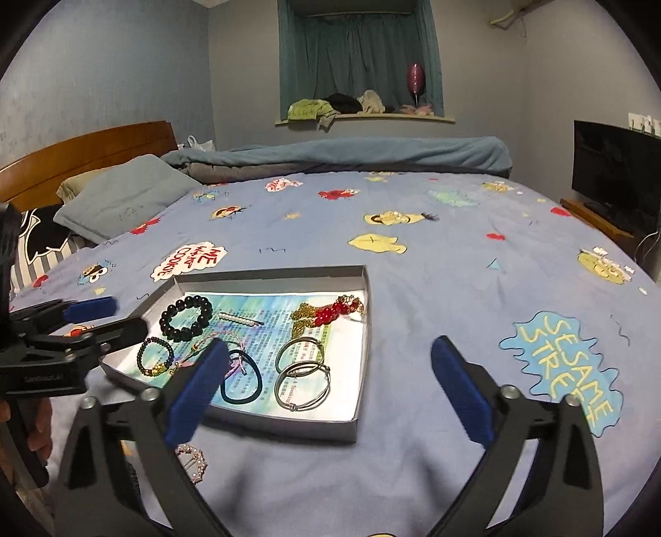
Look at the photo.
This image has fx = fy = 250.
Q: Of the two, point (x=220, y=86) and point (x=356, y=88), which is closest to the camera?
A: point (x=220, y=86)
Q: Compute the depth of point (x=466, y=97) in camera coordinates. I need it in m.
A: 1.61 m
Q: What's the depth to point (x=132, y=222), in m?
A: 0.69 m
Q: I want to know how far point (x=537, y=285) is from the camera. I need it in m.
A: 0.26 m
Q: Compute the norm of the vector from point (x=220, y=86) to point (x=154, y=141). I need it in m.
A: 1.12 m
